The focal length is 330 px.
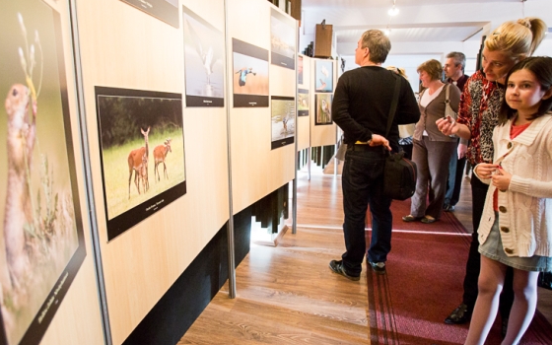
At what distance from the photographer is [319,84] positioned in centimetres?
485

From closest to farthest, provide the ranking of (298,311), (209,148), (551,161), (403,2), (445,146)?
(551,161) → (209,148) → (298,311) → (445,146) → (403,2)

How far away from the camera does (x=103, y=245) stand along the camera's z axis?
960 millimetres

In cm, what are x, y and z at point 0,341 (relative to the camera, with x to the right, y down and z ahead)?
(-32, 20, 39)

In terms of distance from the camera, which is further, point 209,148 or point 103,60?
point 209,148

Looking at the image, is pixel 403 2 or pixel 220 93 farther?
pixel 403 2

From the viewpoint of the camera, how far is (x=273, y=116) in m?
2.65

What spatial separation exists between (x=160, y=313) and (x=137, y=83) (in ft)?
3.81

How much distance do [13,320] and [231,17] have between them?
192 centimetres

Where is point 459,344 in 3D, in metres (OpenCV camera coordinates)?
(1.04, 0.97, 1.89)

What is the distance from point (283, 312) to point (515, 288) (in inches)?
51.3

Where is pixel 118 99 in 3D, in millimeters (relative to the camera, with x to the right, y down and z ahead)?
(-476, -223, 986)

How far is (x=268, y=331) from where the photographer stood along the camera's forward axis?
201 cm

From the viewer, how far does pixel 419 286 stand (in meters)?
2.49

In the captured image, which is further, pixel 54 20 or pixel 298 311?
pixel 298 311

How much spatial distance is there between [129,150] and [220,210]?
1.03 metres

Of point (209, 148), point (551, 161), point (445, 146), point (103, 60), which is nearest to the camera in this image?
point (103, 60)

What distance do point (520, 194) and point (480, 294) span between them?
516mm

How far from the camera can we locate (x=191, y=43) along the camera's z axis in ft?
4.86

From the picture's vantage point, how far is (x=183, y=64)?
142 centimetres

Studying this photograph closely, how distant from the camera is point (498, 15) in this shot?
6.44 m

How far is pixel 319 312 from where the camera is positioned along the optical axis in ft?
7.16

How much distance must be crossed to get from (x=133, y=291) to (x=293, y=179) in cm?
232
